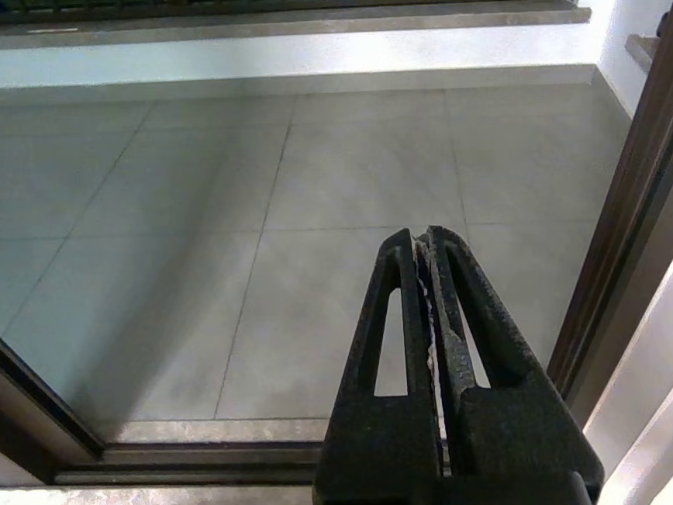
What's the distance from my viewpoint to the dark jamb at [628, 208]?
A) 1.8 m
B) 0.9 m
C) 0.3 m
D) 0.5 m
D)
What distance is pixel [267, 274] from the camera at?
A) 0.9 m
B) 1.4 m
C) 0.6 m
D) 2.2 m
B)
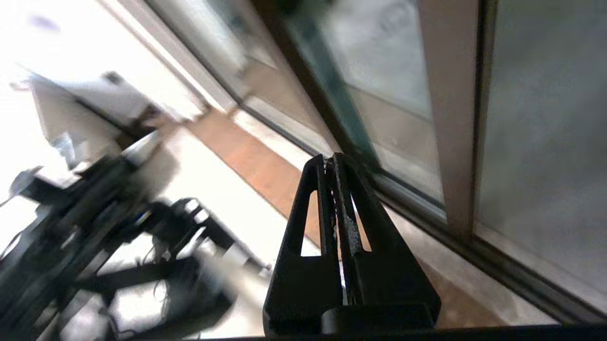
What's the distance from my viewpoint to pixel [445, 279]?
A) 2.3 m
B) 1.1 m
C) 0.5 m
B)
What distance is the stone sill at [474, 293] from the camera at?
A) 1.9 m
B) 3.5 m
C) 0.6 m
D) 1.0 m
D)
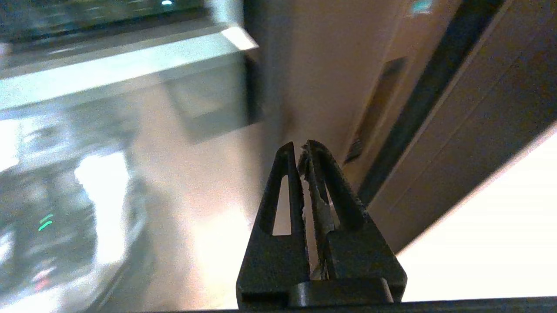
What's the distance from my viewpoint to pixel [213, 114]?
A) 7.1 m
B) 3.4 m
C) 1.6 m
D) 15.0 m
C)
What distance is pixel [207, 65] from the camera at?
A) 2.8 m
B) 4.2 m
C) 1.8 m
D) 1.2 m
C)
